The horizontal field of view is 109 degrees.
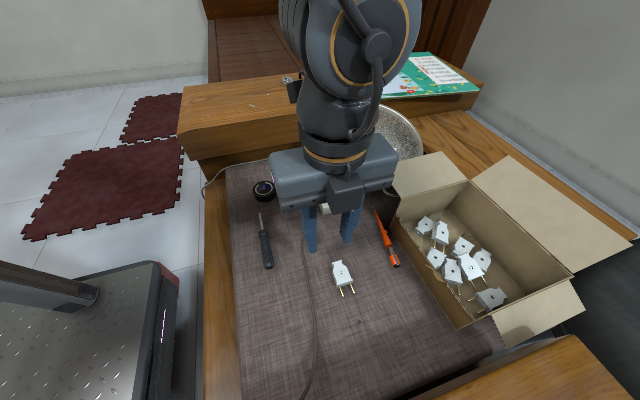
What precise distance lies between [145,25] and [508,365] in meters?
2.486

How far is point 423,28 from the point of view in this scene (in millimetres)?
904

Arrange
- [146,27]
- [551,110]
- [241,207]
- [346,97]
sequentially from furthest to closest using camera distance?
[146,27]
[551,110]
[241,207]
[346,97]

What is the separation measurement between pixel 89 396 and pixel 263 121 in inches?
26.64

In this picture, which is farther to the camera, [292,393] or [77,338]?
[77,338]

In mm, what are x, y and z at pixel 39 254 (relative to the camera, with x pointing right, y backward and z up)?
(-1078, -890, -209)

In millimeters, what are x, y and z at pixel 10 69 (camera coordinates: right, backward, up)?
(-2172, -1625, 916)

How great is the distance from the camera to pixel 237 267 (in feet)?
1.360

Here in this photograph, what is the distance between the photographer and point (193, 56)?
1.885 metres

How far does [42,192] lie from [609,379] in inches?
71.96

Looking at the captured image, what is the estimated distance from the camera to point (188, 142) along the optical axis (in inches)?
19.94

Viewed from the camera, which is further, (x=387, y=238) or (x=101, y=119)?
(x=101, y=119)

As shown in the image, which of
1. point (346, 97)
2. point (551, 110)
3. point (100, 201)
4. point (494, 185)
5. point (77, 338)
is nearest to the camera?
point (346, 97)

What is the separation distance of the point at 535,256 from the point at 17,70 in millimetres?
2959

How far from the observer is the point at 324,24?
0.384ft

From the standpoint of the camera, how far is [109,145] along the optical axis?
1.338 m

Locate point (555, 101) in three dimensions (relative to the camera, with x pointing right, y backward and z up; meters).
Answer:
(1.170, -1.150, 0.489)

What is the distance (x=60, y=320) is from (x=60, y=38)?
208.1 cm

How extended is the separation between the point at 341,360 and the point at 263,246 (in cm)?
21.7

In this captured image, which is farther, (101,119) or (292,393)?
(101,119)

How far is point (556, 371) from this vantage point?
22.1cm

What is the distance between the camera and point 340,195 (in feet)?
0.707

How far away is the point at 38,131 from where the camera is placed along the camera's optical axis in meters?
1.429
